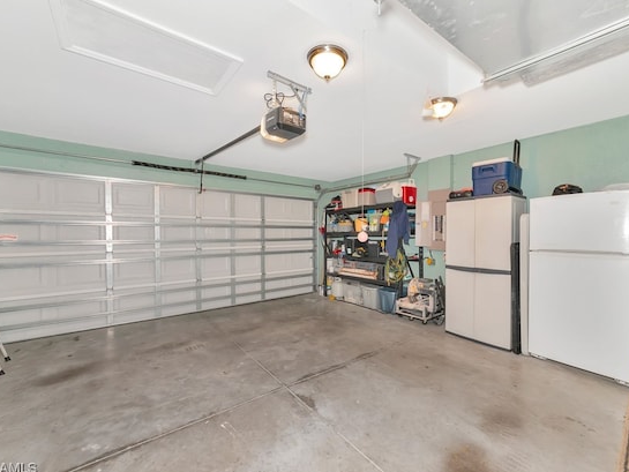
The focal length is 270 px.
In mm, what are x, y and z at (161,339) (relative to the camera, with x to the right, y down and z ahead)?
(-2130, 1448, 3880)

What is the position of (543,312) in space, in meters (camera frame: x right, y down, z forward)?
(2.61, 0.87, 2.97)

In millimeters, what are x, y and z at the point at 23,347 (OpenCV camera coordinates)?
(-3775, 1457, 3705)

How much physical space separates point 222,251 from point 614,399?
5.68 meters

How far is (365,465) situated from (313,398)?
77 cm

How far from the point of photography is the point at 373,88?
2.52 m

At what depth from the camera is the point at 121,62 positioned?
2.24 metres

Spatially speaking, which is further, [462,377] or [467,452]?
[462,377]

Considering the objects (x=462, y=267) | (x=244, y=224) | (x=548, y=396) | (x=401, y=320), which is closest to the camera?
(x=548, y=396)

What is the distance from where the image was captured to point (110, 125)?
3588 mm

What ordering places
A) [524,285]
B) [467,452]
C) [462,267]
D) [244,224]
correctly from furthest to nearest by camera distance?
[244,224], [462,267], [524,285], [467,452]

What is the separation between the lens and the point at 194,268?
17.4ft

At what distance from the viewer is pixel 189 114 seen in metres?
3.21

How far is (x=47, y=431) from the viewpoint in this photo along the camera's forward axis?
2.09 m

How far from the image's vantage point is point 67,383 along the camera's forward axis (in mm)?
2758

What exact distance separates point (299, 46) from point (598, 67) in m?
2.46

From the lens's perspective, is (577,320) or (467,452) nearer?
(467,452)

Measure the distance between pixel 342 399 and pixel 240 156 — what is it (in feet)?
13.7

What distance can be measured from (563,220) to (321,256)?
195 inches

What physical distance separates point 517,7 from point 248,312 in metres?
5.25

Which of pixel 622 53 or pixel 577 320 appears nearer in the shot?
pixel 622 53

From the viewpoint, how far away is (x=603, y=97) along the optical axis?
2.59 m

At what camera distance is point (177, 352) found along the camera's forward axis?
343cm
